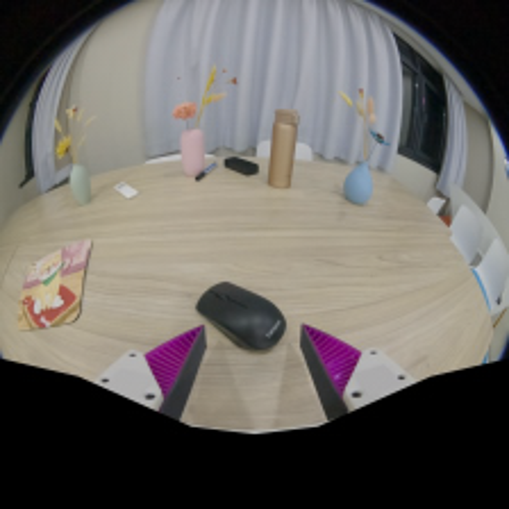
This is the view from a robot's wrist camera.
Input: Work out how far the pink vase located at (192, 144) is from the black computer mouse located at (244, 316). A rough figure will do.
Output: About 49 centimeters, straight-line.
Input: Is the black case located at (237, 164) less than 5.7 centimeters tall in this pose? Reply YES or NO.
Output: YES.
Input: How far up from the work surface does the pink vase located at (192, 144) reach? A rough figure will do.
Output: It's 14 centimeters tall.
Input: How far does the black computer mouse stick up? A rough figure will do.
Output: It's 3 centimeters tall.
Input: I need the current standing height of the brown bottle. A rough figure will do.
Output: I'd say 21 centimeters.
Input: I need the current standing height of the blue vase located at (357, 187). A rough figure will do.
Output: I'd say 11 centimeters.
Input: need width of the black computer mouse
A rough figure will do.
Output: My estimate is 6 centimeters.
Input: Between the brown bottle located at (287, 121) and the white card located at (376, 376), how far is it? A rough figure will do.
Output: Around 50 centimeters.
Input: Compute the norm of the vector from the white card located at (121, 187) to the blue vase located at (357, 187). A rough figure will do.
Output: Just about 68 centimeters.
